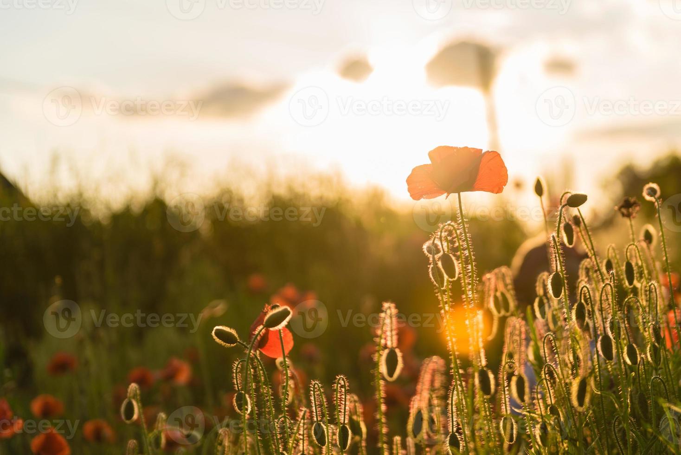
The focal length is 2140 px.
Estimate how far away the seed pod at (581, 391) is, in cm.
140.7
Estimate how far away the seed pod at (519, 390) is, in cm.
145.6
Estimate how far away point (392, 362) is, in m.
1.430
